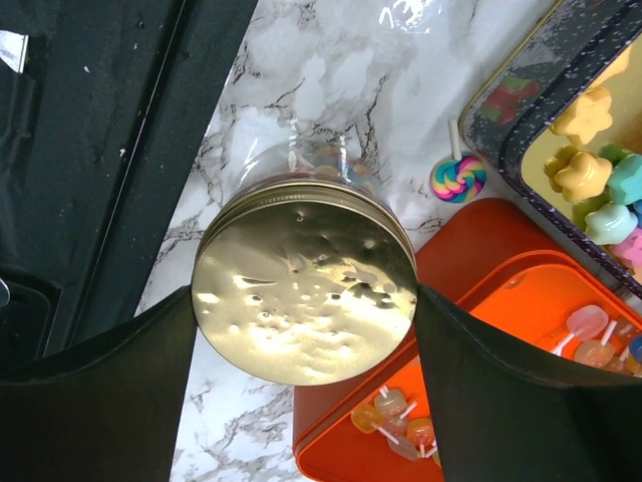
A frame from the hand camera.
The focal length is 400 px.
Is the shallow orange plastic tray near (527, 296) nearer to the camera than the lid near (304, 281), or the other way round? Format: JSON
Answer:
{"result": "lid"}
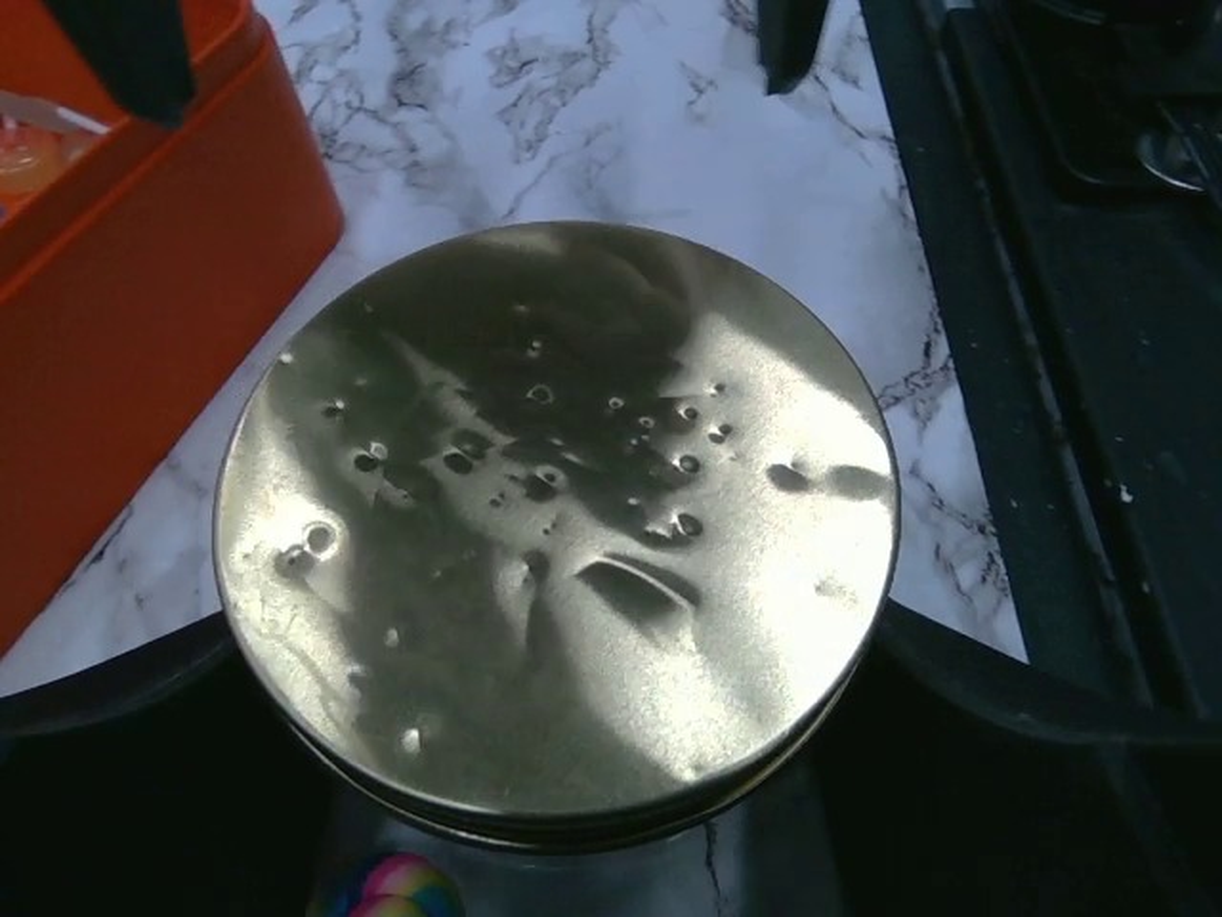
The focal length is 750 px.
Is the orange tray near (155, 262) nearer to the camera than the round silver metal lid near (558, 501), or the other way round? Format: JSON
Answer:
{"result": "round silver metal lid"}
